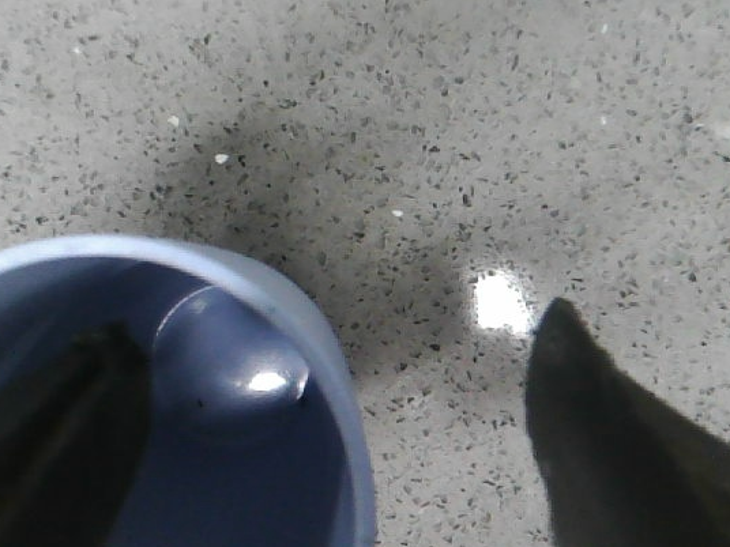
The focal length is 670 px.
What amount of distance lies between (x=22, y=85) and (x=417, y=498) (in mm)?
169

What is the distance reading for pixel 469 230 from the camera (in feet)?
0.648

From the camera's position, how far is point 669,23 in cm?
19.5

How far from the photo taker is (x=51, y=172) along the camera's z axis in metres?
0.196

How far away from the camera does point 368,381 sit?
0.656 feet

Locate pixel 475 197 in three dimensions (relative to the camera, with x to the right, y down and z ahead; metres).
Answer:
(0.033, -0.022, 0.197)

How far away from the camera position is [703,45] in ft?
0.641

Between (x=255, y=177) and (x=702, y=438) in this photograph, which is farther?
(x=255, y=177)

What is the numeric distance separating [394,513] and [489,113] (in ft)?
0.397

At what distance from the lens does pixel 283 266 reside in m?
0.198

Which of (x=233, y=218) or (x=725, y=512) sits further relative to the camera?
(x=233, y=218)

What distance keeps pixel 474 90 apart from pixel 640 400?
0.130 m

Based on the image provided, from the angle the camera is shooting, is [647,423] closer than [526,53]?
Yes

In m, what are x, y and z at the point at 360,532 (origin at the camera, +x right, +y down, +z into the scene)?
(-0.001, 0.037, 0.098)

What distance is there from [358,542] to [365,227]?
0.367 ft

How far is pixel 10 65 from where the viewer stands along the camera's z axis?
0.636 ft

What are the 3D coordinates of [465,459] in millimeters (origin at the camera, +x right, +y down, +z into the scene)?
(29, 54, 201)

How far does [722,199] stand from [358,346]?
0.115 meters

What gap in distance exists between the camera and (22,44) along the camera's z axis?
19.4 cm

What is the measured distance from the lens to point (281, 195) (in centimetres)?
19.7

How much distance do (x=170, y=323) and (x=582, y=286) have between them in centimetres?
12.1
